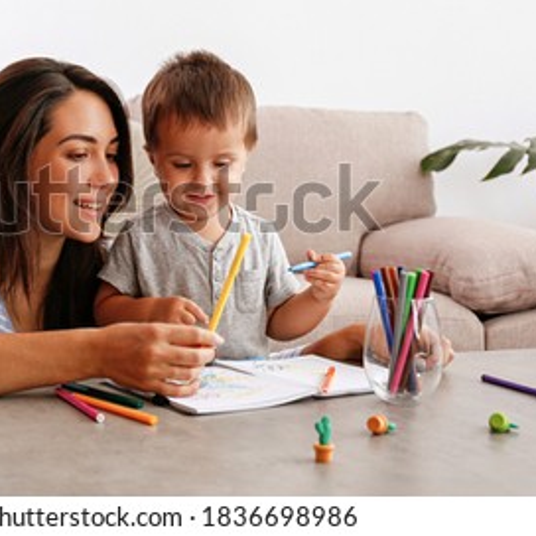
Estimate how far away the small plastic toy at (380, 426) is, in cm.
111.1
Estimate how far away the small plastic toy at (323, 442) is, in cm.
102.2
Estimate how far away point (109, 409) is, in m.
1.16
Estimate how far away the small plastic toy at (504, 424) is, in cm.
113.9
